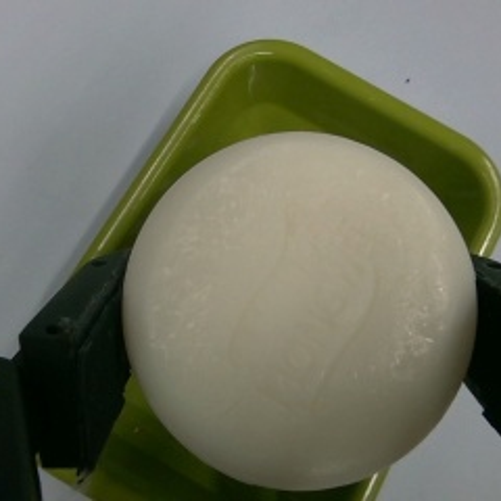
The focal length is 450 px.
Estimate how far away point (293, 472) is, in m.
0.073
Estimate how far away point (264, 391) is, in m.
0.073
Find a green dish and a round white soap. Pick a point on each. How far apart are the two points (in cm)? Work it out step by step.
Green dish: pixel (274, 88), depth ≈ 14.4 cm
Round white soap: pixel (301, 307), depth ≈ 7.3 cm
Difference across the image ≈ 6.1 cm
Depth difference = 14.4 - 7.3 = 7.1 cm
Total distance = √(difference across the image² + depth difference²) = √(6.1² + 7.1²) = 9.4 cm
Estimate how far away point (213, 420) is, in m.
0.073
